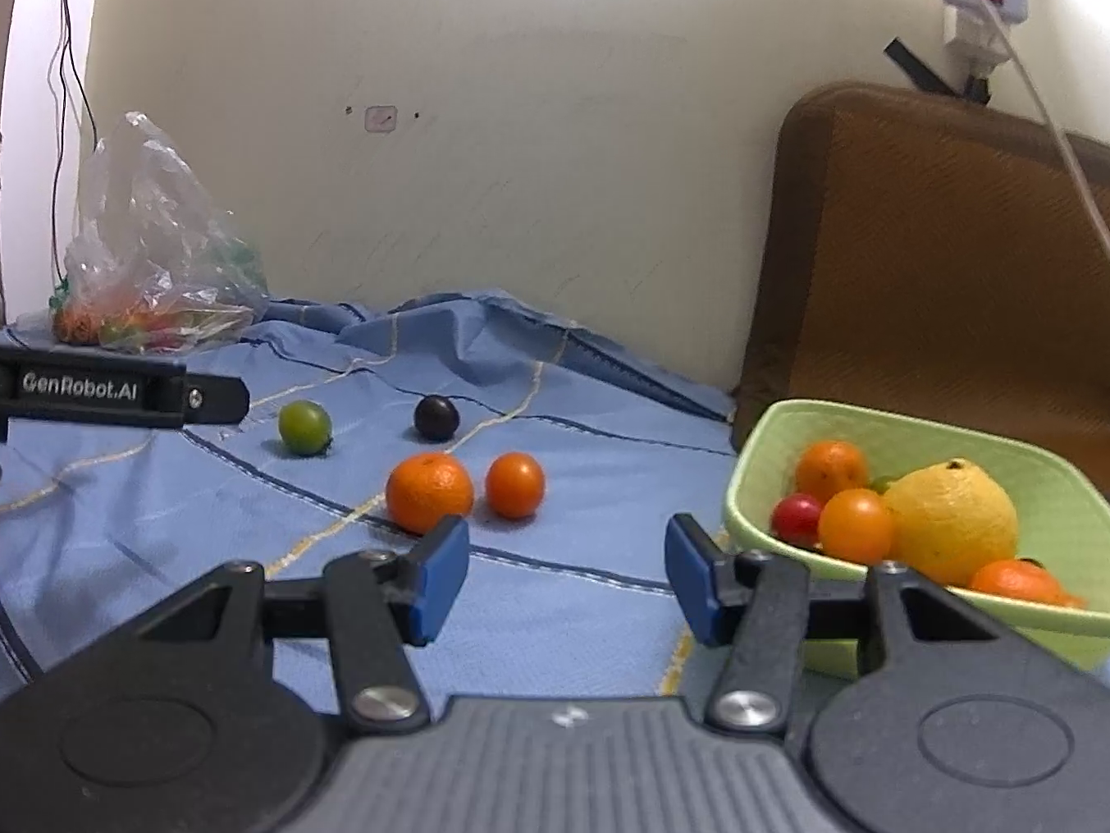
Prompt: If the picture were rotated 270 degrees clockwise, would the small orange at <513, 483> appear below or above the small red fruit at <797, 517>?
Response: Below

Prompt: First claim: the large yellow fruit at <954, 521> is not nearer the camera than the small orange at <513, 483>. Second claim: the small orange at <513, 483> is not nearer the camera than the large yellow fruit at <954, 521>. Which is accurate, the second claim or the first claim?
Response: The second claim

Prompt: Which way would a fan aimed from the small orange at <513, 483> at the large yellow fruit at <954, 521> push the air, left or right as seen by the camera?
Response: Right

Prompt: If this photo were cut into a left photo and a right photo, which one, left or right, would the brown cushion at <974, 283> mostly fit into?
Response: Right

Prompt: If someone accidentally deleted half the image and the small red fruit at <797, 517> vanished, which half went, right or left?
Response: Right

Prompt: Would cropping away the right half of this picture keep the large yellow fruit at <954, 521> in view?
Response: No

